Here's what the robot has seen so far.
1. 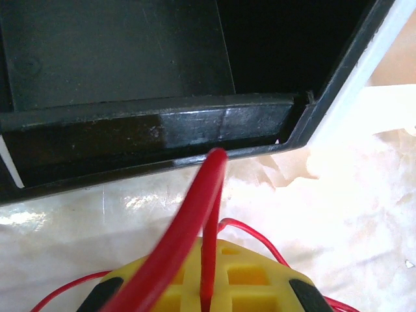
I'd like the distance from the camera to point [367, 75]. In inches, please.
3.7
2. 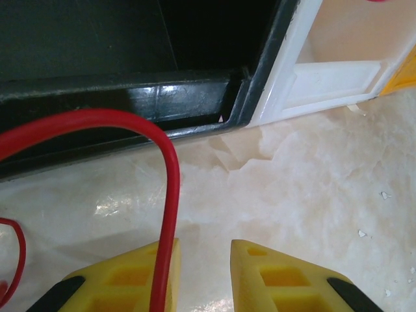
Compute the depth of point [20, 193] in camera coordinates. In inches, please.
3.7
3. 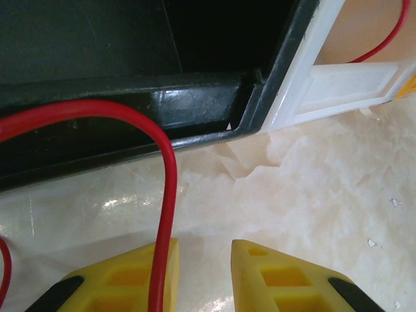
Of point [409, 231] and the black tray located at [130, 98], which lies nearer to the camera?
black tray located at [130, 98]
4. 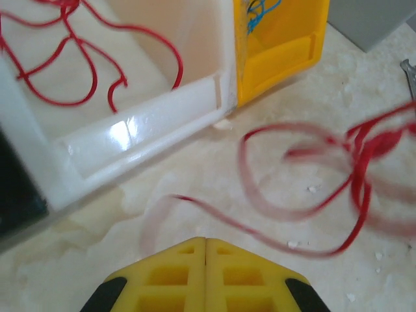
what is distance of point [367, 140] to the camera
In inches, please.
10.2
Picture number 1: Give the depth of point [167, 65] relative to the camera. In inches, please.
4.8
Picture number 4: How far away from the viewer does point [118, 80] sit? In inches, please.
7.0
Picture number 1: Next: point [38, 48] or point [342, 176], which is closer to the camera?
point [38, 48]
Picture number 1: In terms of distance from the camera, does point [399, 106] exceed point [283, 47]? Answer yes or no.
yes
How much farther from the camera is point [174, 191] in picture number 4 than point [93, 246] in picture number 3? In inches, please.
2.6
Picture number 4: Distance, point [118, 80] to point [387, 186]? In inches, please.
10.1
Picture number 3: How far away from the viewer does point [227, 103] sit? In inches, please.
3.4
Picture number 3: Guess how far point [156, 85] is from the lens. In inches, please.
2.7
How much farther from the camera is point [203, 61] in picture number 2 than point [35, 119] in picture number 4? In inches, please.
0.9
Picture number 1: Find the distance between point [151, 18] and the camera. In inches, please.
4.7
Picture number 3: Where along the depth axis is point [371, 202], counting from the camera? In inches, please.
7.7
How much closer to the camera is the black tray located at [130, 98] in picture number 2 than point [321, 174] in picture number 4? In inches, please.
5.4
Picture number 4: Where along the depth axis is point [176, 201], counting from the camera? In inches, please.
6.3
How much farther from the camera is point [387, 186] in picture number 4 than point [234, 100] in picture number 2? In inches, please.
5.6
